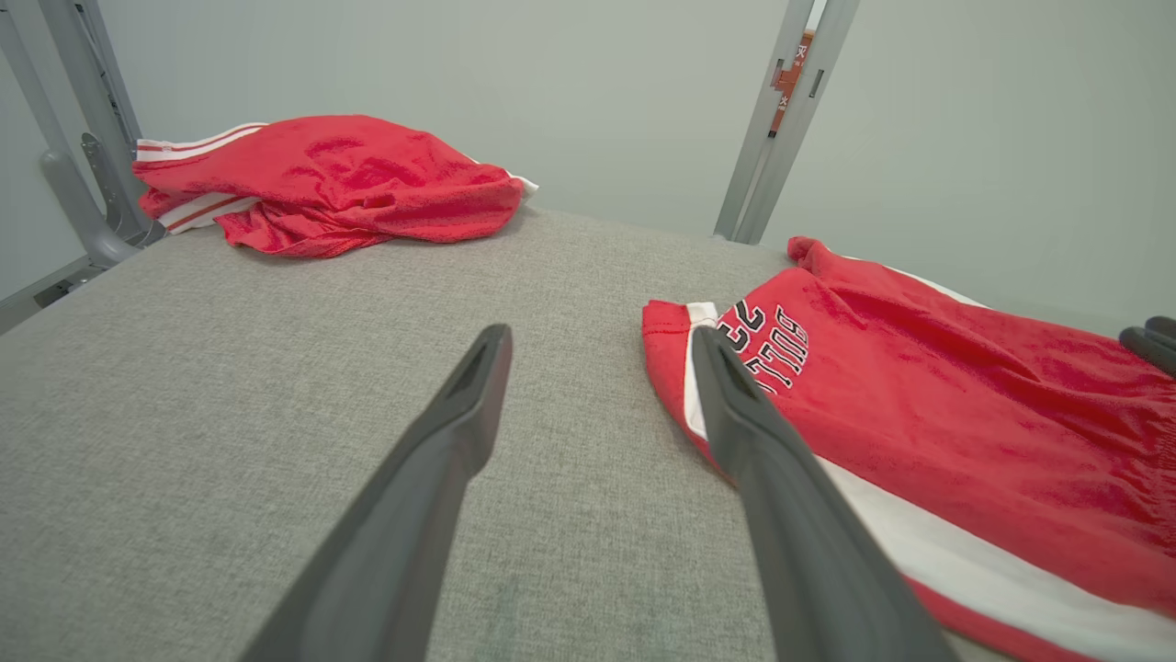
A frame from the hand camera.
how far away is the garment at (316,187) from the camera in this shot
31.9 centimeters

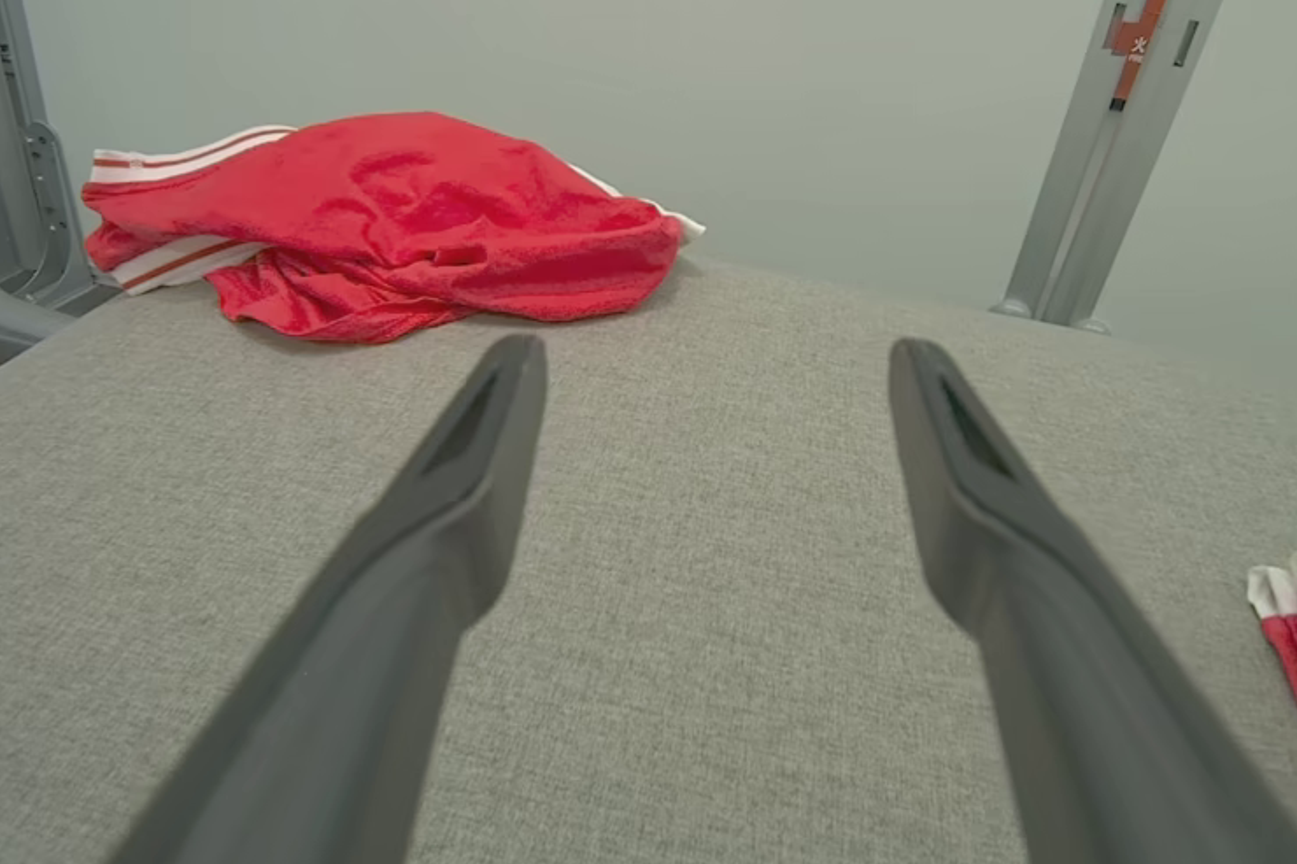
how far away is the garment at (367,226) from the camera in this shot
39.5 centimeters

